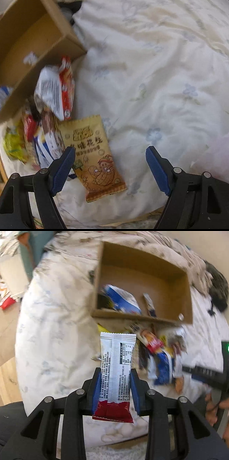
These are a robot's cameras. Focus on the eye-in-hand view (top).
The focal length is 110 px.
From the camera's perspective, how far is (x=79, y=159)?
0.129 m

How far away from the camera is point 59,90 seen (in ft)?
0.373

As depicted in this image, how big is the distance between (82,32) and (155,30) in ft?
0.457

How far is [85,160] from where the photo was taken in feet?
0.427

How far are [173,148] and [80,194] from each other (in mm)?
160

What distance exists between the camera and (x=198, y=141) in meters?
0.114

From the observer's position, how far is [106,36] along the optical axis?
15.9 centimetres

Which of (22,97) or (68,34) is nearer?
(68,34)

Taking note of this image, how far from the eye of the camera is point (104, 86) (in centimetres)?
15.7

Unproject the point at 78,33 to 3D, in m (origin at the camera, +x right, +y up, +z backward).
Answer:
(-0.073, 0.171, -0.182)

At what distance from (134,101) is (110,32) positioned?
13.1 cm

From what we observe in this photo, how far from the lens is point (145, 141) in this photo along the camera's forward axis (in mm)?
134

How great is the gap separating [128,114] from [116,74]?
0.060m

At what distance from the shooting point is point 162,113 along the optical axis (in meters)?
0.132

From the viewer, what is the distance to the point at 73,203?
0.484 ft

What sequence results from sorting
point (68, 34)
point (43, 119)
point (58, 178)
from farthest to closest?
point (43, 119) → point (68, 34) → point (58, 178)

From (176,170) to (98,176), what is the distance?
91 millimetres

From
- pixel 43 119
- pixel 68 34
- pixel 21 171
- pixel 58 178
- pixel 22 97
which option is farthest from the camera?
pixel 21 171

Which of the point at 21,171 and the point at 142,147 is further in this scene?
the point at 21,171

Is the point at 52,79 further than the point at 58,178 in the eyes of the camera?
Yes

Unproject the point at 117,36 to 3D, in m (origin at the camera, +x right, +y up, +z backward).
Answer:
(0.006, 0.128, -0.154)

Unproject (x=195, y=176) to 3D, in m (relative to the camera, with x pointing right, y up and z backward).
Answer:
(0.064, -0.048, -0.061)

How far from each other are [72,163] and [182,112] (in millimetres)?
141
